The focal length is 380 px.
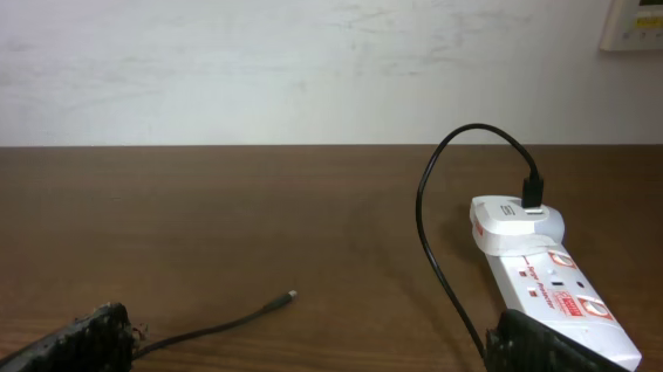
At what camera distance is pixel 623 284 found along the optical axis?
0.34m

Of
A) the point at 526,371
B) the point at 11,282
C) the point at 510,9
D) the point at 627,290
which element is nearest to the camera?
the point at 526,371

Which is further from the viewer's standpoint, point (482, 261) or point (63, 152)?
point (63, 152)

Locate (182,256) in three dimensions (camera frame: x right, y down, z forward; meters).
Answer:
(-0.156, 0.074, 0.389)

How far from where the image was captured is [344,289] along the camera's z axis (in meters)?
0.34

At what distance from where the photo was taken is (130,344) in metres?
0.09

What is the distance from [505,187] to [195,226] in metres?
0.39

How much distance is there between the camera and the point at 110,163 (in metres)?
0.60

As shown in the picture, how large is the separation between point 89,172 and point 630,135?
0.84 meters

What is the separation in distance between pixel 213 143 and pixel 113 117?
179 millimetres

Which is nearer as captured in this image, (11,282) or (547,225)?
(547,225)

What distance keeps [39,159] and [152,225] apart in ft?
1.14

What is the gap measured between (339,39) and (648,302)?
1.517 feet

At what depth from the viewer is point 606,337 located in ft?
0.87

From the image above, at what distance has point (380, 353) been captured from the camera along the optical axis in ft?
0.94

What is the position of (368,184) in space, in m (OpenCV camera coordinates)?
(0.049, -0.002, 0.515)

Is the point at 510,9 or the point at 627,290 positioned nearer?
the point at 627,290

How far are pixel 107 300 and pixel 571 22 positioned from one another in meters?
0.65

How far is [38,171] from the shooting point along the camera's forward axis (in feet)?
1.90

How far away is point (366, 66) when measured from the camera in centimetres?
57.1

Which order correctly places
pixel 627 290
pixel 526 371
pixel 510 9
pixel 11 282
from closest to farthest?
pixel 526 371 → pixel 627 290 → pixel 11 282 → pixel 510 9

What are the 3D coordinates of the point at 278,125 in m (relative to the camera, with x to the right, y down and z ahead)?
(-0.088, -0.099, 0.625)

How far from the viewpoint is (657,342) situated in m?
0.29
